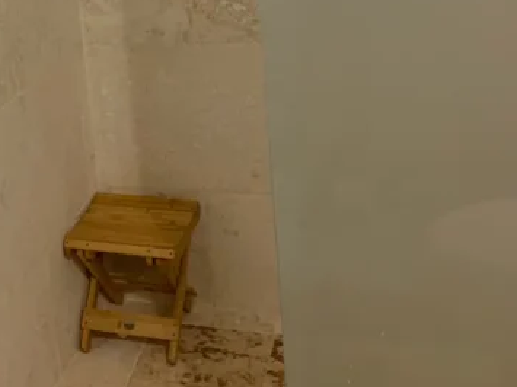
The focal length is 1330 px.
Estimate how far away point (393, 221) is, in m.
2.029
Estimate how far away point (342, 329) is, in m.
2.083
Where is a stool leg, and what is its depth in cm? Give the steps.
Location: (179, 307)
Edges: (172, 362), (187, 249)
Size in the image = √((187 − 172)² + (362 − 249)²) = 114 px
Real size ≈ 22.5 cm
Distance from the camera = focal length × real size / size in the image = 1330 × 22.5 / 114 = 262.5 cm
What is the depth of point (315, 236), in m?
2.063
